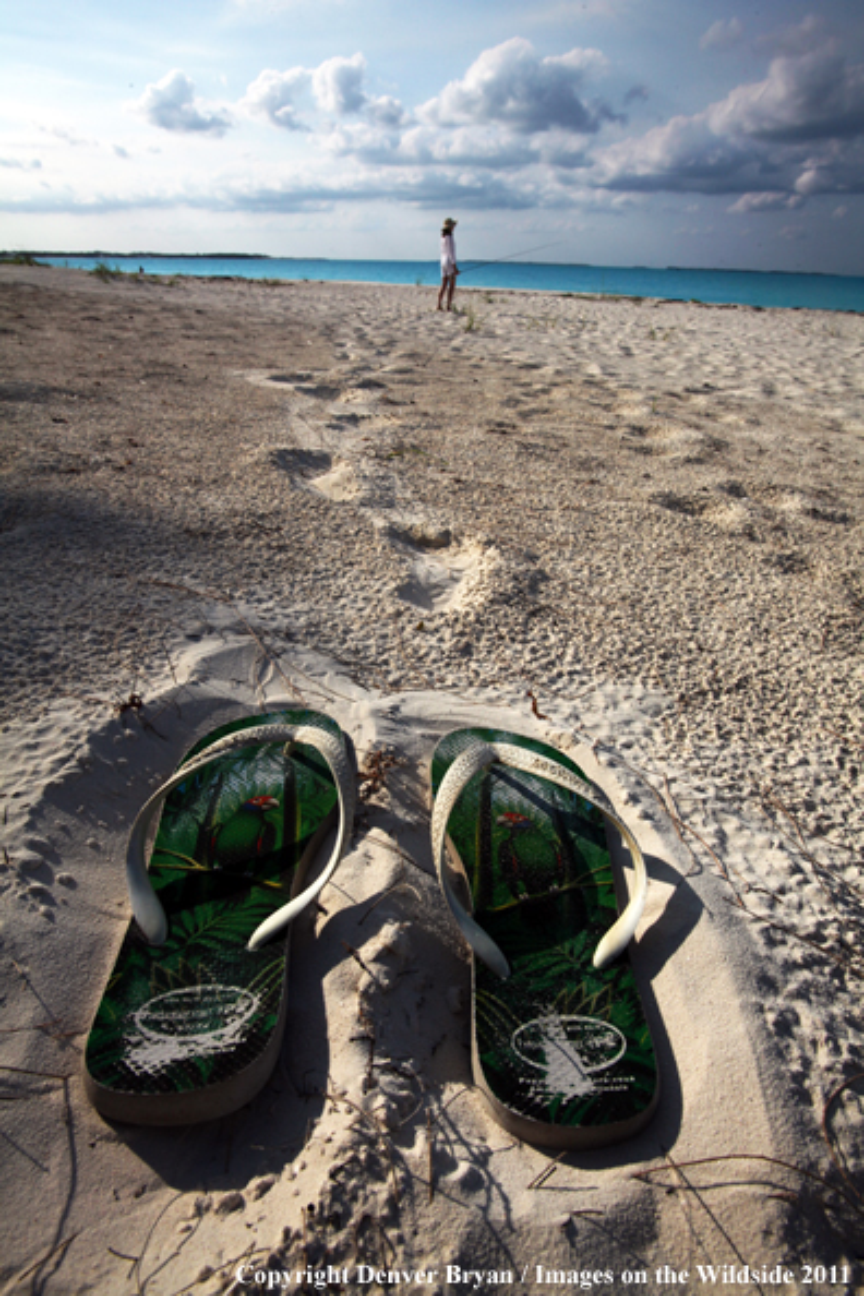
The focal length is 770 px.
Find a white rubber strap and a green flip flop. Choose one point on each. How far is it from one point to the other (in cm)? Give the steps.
White rubber strap: pixel (550, 775), depth ≈ 41.6 cm
Green flip flop: pixel (544, 939), depth ≈ 39.0 cm
Difference across the image ≈ 7.9 cm
Depth difference = 41.6 - 39.0 = 2.6 cm
Straight-line distance = √(difference across the image² + depth difference²) = √(7.9² + 2.6²) = 8.3 cm
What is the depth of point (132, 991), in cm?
35.8
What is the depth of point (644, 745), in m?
0.478
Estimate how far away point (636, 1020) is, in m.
0.354
